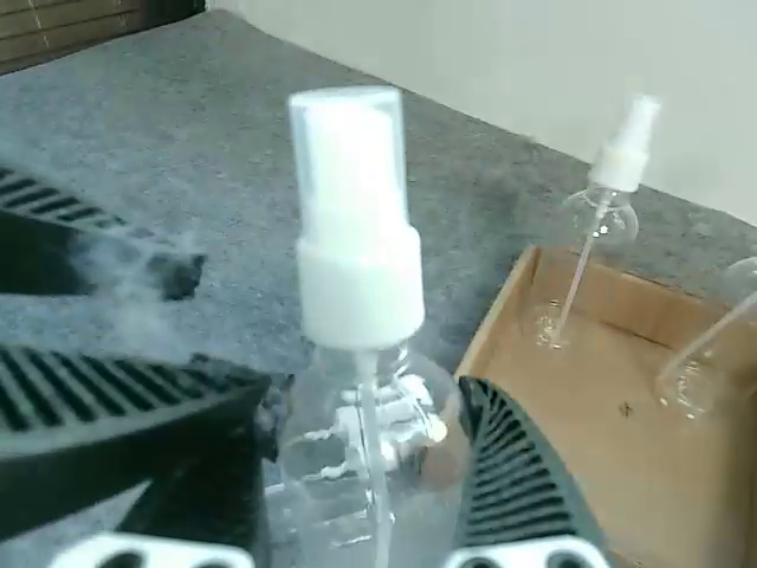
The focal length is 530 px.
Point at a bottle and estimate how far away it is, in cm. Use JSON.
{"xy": [595, 225], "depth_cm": 25.6}
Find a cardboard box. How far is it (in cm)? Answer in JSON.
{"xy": [666, 479], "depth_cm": 25.9}
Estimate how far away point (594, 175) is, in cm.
24.5
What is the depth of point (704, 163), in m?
0.399
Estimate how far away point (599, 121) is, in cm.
43.2
